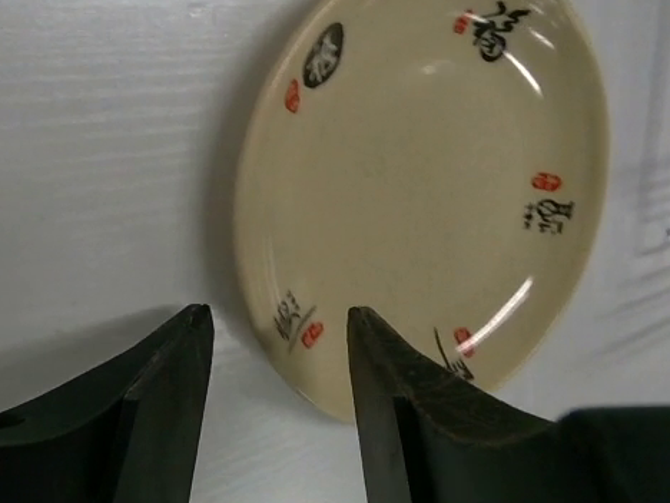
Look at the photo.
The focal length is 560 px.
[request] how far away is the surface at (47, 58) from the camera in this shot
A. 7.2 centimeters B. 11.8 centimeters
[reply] B
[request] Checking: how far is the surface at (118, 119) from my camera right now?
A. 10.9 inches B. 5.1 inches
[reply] B
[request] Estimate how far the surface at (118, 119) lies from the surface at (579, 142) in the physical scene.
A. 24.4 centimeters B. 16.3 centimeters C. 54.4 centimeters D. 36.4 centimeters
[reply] B
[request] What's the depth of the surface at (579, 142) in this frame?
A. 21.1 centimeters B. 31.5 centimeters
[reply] A
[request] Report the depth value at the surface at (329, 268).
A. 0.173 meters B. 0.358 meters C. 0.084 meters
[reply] A
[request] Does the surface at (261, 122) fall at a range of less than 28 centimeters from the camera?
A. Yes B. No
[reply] A
